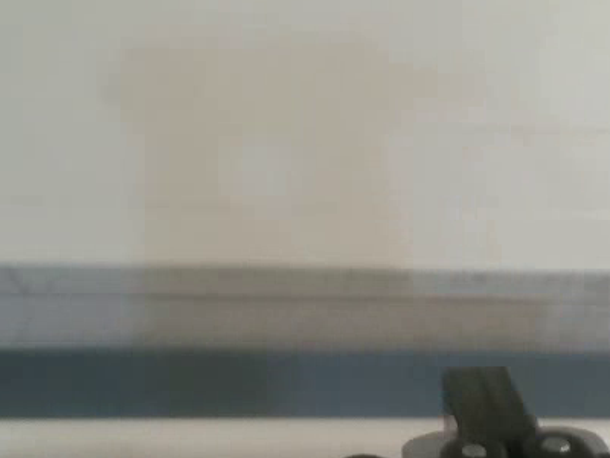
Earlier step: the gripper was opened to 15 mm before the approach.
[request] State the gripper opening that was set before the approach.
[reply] 15 mm
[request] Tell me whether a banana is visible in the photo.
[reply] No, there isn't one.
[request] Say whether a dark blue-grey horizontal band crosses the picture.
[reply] Yes, it does.
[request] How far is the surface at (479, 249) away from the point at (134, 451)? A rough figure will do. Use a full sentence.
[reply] The Euclidean distance from the surface at (479, 249) to the point at (134, 451) measures 12 cm.
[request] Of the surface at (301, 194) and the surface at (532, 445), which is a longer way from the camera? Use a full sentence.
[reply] Of the two, the surface at (301, 194) and the surface at (532, 445), the farther is the surface at (301, 194).
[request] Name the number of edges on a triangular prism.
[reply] Nine edges
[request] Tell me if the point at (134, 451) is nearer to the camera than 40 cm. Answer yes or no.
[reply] yes
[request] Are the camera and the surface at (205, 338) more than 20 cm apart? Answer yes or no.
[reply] yes
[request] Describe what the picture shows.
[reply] A blurry, pale surface with a faint beige patch sits above grey and dark blue-grey horizontal bands, with part of a black gripper at the lower right.
